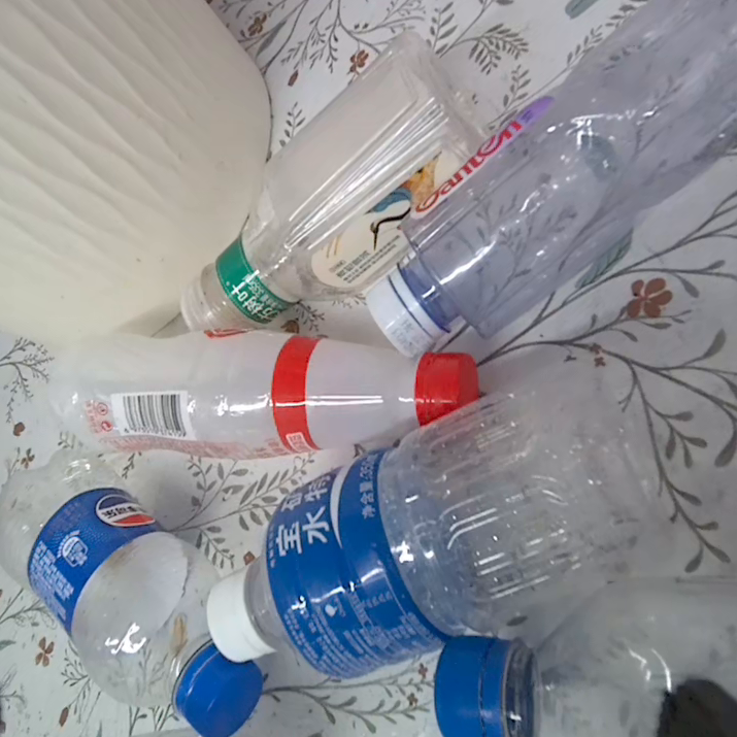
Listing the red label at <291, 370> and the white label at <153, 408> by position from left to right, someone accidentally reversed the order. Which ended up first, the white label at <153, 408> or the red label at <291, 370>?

the red label

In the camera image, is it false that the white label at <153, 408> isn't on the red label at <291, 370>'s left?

yes

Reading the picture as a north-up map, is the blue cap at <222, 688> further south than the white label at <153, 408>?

yes

